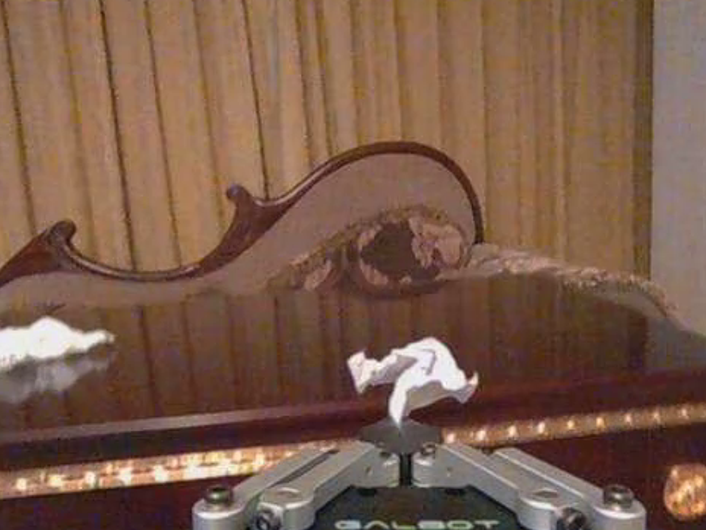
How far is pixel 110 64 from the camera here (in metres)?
2.37

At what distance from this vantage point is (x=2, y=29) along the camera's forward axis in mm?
2313

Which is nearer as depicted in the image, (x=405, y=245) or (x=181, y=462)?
(x=181, y=462)

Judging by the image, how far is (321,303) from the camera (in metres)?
0.72

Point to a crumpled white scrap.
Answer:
(411, 372)

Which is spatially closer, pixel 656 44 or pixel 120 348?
pixel 120 348

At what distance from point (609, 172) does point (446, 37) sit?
0.93m

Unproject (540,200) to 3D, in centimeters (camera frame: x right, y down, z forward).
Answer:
(83.3, -28.5, 263.2)

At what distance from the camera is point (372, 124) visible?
98.80 inches

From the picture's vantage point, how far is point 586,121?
259.9cm

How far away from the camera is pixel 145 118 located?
240.6 centimetres

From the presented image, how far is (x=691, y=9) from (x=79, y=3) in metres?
2.19

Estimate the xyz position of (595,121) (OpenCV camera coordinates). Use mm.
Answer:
(1061, -627, 2603)

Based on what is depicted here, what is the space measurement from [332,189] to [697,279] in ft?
4.21

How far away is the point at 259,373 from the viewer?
48.0 centimetres

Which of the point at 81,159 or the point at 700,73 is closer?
the point at 700,73

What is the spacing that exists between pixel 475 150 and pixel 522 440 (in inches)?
89.57

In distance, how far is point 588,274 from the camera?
4.099ft
